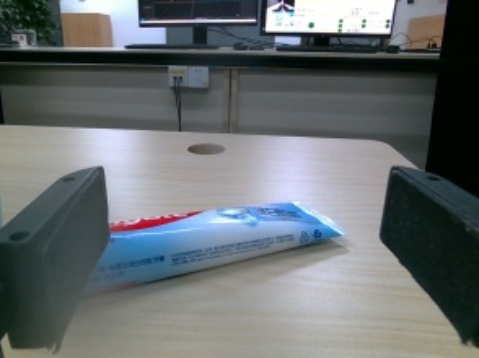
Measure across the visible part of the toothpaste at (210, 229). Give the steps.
Real size ≈ 3.5 cm
Edges: (207, 211), (217, 265)
Apparent size = √((217 - 207)² + (265 - 211)²) = 55 px
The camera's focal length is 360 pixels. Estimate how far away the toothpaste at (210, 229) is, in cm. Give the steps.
Depth = focal length · real size / apparent size = 360 · 3.5 / 55 = 22.9 cm
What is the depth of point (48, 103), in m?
1.52
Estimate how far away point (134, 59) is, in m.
1.15
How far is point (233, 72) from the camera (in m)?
1.43
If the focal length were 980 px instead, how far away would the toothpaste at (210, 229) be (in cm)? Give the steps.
Depth = focal length · real size / apparent size = 980 · 3.5 / 55 = 62.4 cm
